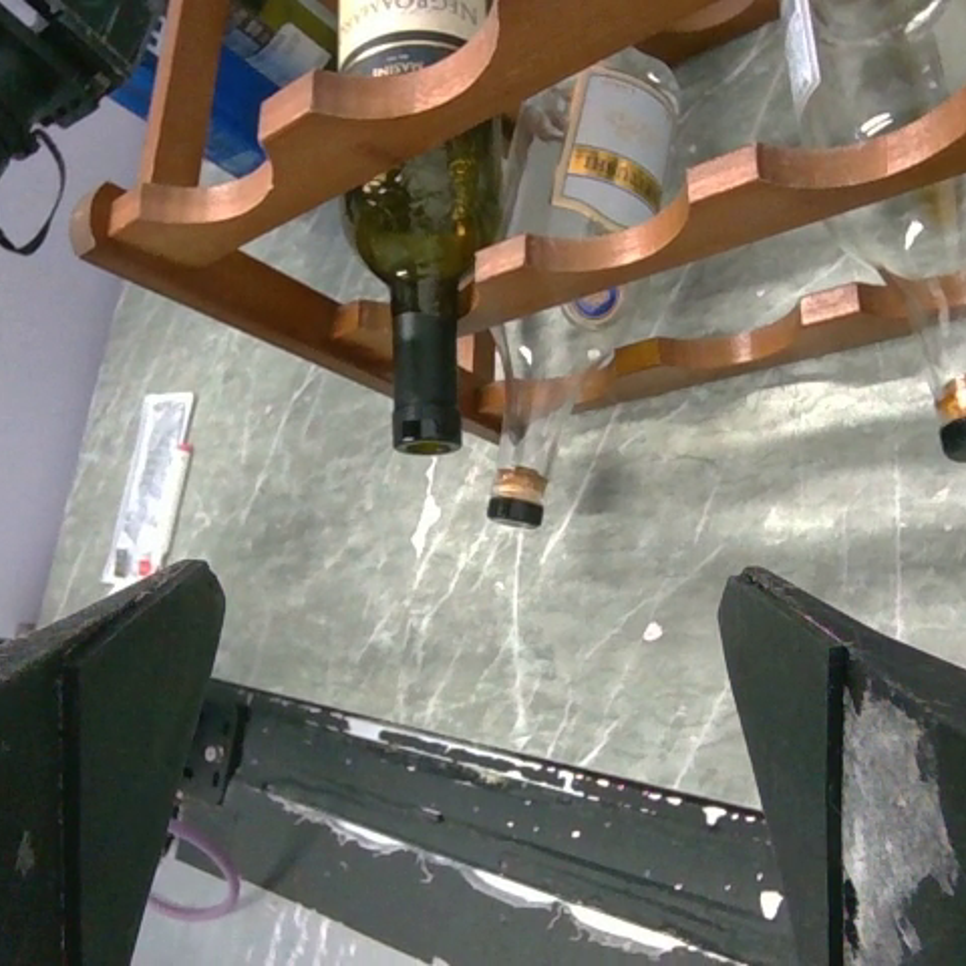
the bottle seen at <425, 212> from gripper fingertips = 25.6 cm
